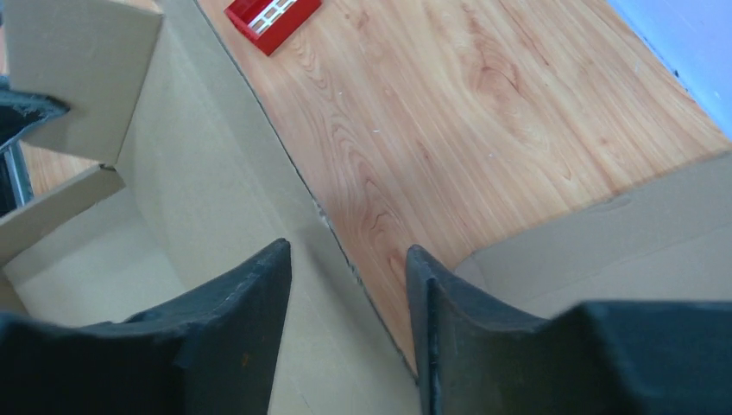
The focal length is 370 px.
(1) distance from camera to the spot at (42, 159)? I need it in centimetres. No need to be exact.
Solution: 47
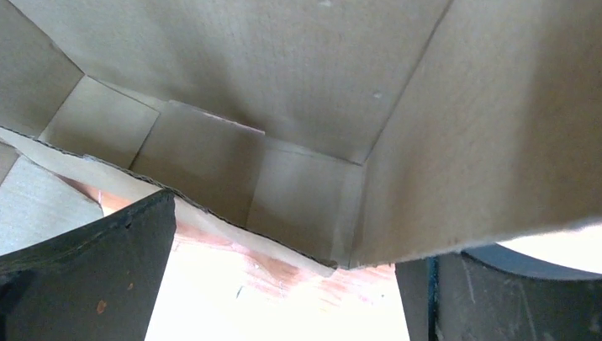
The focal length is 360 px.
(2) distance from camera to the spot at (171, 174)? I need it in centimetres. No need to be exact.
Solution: 21
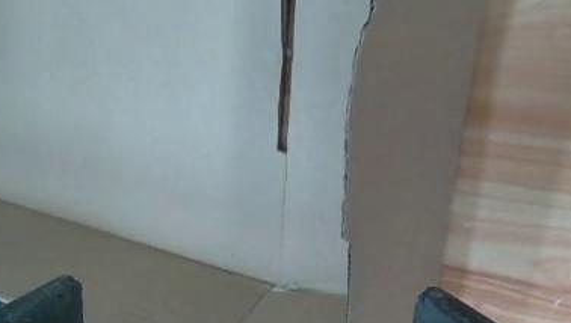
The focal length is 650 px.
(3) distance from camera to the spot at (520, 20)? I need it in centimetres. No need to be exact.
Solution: 20
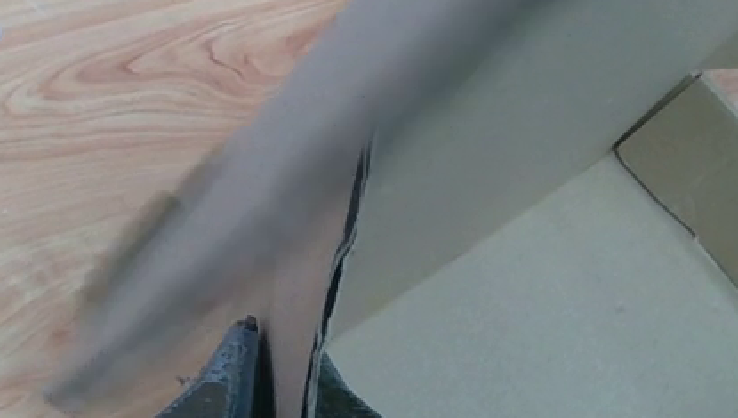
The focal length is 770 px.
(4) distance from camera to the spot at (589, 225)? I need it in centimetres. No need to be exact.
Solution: 38
